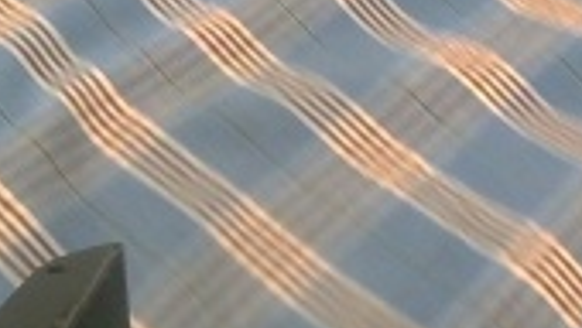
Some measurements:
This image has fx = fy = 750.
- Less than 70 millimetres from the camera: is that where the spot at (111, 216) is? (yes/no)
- no
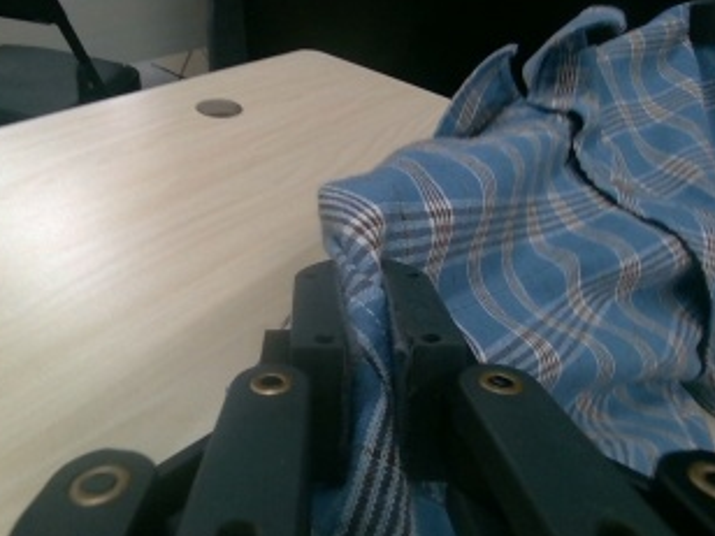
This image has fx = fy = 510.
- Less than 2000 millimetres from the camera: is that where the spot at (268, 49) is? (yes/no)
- yes
